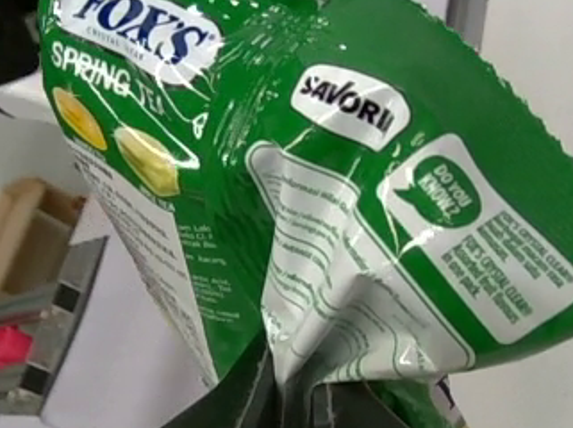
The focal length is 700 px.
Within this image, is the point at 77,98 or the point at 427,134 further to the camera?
the point at 77,98

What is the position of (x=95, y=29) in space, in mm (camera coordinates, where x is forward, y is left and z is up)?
(133, 35, 34)

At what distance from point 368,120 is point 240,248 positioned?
0.037 m

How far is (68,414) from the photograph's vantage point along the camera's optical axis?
77.1 centimetres

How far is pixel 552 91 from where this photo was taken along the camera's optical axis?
0.499 m

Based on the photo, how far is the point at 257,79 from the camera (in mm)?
114

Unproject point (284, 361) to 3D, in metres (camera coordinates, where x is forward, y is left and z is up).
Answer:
(0.110, 0.000, -0.023)

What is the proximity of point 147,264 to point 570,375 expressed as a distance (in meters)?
0.303

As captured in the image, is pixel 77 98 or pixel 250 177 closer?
pixel 250 177

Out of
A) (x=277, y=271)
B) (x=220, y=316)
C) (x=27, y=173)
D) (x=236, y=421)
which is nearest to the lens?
(x=236, y=421)

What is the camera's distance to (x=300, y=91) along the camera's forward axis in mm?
108

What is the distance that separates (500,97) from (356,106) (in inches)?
0.91

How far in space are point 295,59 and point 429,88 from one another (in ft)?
0.072

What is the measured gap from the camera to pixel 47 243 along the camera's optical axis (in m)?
2.466

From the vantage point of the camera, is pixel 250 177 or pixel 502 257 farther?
pixel 250 177

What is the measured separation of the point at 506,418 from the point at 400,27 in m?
0.333

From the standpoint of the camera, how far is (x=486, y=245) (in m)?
0.095

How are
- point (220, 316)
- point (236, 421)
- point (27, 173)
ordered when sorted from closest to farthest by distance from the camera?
point (236, 421)
point (220, 316)
point (27, 173)

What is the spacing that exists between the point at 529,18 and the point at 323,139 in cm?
51.2

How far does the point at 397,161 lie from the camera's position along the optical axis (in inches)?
3.94

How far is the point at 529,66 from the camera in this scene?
529mm

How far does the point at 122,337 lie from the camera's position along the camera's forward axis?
0.772 metres

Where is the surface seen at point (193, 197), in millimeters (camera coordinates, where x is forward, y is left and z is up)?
(127, 16, 3)
